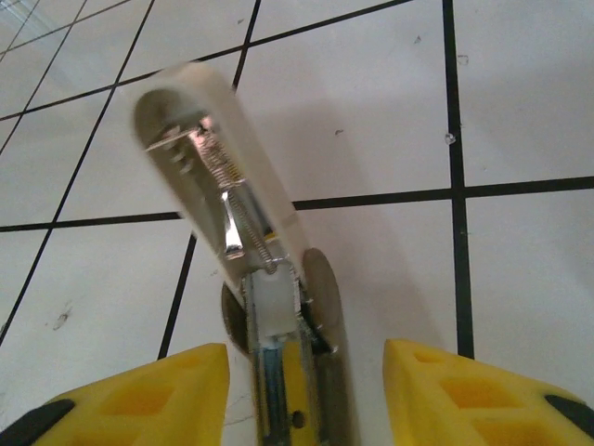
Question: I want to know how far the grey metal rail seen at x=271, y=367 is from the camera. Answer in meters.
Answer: 0.092 m

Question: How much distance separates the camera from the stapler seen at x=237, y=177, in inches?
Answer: 3.3 in

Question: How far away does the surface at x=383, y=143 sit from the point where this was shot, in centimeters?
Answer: 13.3 cm

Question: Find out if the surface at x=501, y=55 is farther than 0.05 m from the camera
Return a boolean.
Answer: True

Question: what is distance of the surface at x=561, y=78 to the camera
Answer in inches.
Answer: 4.6 in

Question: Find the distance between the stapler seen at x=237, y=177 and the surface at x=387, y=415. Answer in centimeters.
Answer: 7.2 cm

